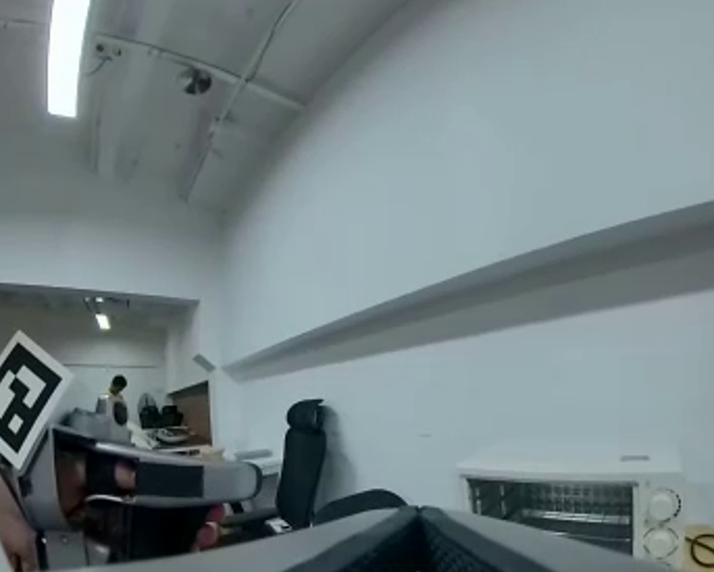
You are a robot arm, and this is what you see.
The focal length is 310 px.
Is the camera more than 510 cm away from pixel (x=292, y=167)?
No.
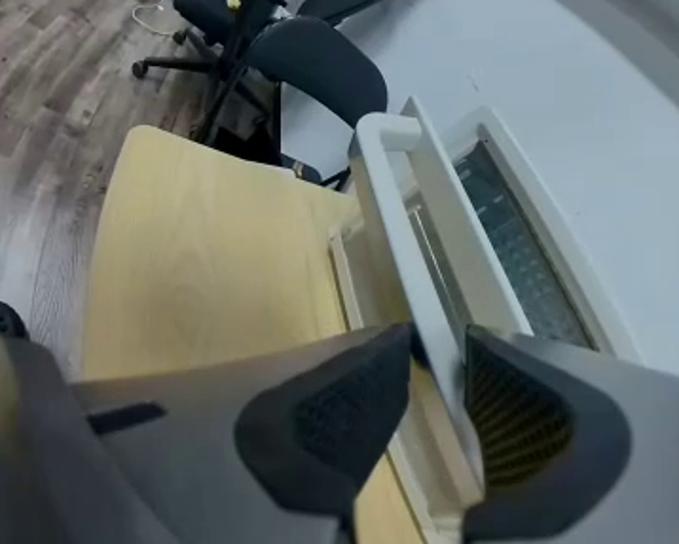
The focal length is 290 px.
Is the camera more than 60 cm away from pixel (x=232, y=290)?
No.
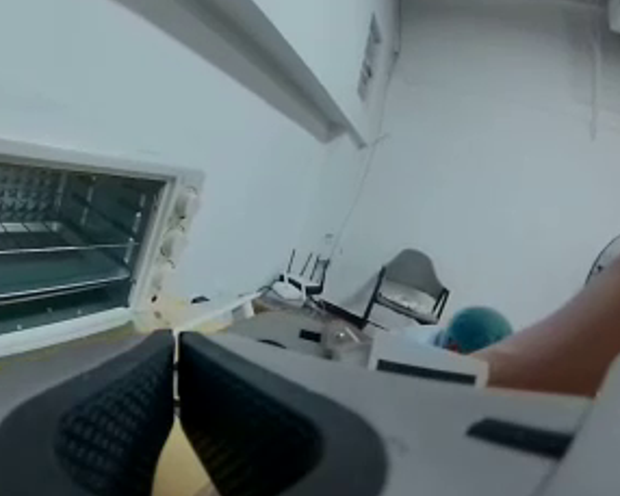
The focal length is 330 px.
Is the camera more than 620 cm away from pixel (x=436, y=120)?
No.
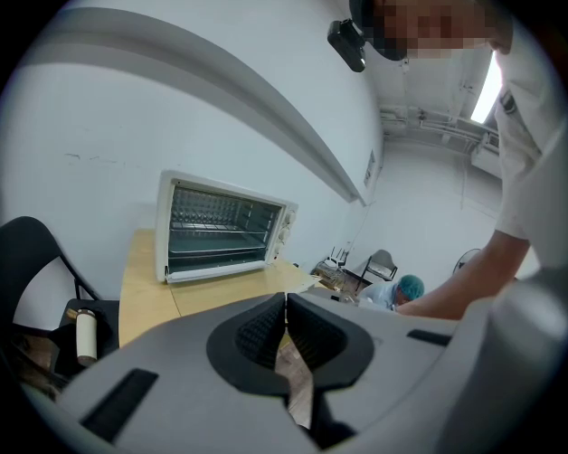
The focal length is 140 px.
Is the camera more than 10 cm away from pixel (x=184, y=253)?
Yes.
